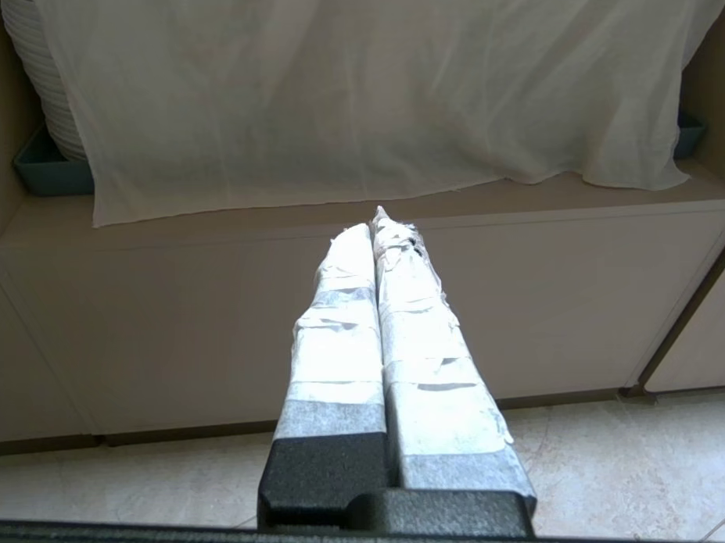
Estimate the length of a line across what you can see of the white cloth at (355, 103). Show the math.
Physical size ≈ 62.0 cm
Edges: (70, 103), (677, 103)
Size in pixels = 677 - 70 = 607 px
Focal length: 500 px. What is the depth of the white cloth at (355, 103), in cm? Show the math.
Depth = focal length × physical size / size in pixels = 500 × 62.0 / 607 = 51.1 cm
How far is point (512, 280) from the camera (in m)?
0.588
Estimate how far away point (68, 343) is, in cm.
59.3
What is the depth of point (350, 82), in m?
0.502
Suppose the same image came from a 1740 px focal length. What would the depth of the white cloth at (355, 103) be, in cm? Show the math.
Depth = focal length × physical size / size in pixels = 1740 × 62.0 / 607 = 177.7 cm
